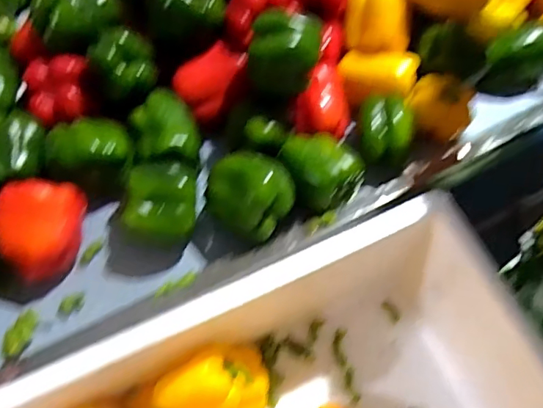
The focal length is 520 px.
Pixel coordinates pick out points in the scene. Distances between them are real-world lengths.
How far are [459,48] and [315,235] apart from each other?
0.937 feet

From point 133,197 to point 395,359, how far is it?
418 millimetres

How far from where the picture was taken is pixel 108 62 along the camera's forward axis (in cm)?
56.9

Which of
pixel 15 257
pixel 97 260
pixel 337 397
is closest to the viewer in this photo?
pixel 15 257

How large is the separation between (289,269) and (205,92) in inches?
9.36

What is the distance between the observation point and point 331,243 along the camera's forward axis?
1.818ft

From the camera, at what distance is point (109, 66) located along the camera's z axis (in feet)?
1.869

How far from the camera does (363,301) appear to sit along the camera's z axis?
744 mm

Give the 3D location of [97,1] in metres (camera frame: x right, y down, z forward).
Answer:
(-0.194, -0.227, 0.597)

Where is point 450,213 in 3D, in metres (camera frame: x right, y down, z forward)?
(0.192, 0.010, 0.549)

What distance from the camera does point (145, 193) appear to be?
54.3 cm

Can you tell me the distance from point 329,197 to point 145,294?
0.750 ft

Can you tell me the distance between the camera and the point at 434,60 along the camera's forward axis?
63.2cm

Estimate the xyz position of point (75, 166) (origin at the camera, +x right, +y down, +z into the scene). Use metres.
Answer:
(-0.210, -0.040, 0.570)

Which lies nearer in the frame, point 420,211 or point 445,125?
point 420,211

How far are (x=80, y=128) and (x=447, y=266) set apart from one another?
44.2cm

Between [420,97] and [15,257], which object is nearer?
[15,257]

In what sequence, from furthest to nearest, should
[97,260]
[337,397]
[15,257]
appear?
[337,397], [97,260], [15,257]

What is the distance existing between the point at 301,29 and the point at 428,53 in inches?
6.88

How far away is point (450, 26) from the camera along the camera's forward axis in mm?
612

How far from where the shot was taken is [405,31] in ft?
2.096

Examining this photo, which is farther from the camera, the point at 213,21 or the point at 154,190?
the point at 213,21

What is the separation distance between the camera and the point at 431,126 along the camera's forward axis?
0.630 meters
